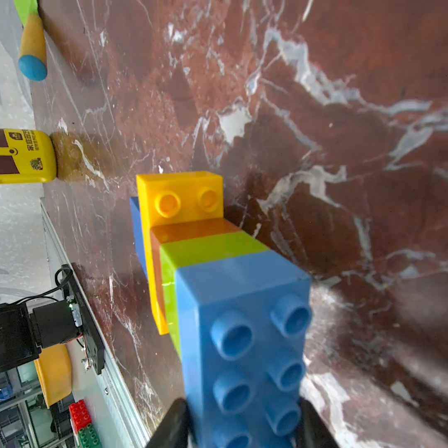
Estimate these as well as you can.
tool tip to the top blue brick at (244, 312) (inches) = 2
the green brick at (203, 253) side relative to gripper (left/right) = left
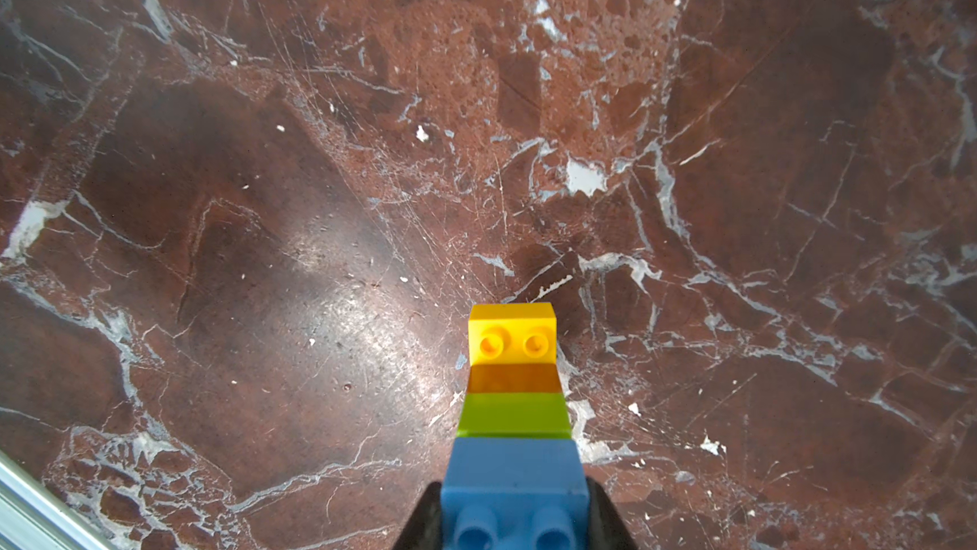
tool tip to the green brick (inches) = 1
